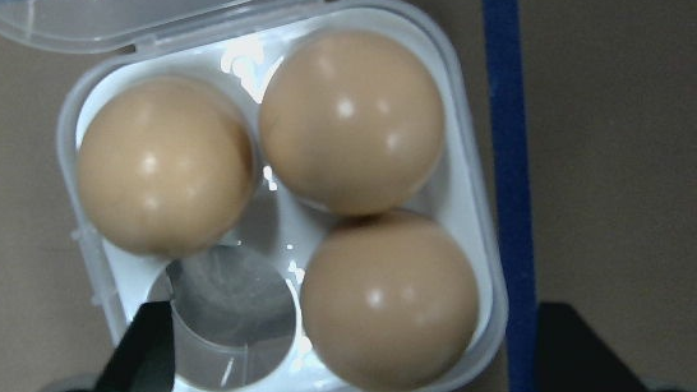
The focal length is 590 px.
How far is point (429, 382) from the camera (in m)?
0.128
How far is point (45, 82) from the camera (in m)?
0.181
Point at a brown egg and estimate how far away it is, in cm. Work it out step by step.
Pixel: (388, 300)
Endpoints: (369, 218), (410, 390)
Span in pixels = sqrt((410 - 369)^2 + (390 - 218)^2) = 177 px
Physical span: about 3.7 cm
Distance from the camera = focal length * physical span / span in pixels = 590 * 3.7 / 177 = 12.3 cm
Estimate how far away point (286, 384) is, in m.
0.156
